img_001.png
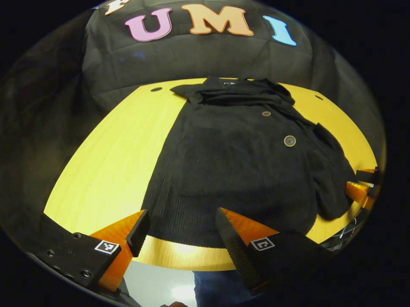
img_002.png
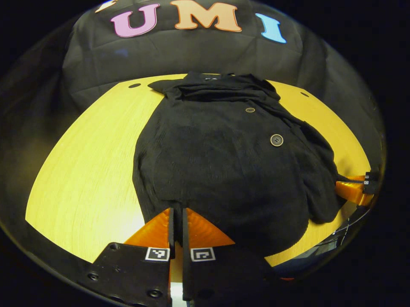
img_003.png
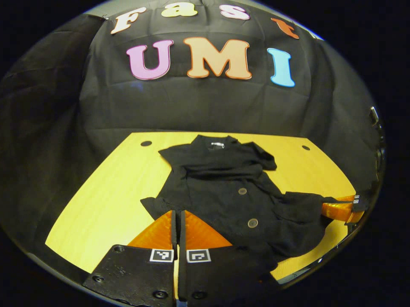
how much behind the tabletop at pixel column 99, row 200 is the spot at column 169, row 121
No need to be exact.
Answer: 49cm.
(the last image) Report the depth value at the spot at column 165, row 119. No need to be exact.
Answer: Looks like 73cm.
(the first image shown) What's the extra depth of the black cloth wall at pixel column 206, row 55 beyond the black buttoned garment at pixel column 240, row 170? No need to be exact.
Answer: Something like 35cm.
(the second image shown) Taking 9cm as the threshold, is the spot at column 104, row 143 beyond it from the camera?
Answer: Yes.
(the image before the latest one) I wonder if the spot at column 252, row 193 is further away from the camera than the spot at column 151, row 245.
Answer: Yes.
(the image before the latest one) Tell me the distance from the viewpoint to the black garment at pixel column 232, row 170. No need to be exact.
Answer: Somewhere near 17cm.
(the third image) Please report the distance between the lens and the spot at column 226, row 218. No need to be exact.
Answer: Depth: 24cm.
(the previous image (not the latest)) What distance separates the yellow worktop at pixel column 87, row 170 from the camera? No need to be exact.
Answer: Approximately 15cm.
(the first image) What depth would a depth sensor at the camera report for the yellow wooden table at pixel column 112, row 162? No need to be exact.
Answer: 20cm from the camera.
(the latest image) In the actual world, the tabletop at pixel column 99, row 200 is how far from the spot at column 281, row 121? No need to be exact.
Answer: Somewhere around 90cm.
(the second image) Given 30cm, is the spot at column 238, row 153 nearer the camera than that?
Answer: Yes.
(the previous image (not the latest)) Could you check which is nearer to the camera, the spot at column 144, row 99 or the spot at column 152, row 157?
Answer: Looks like the spot at column 152, row 157.
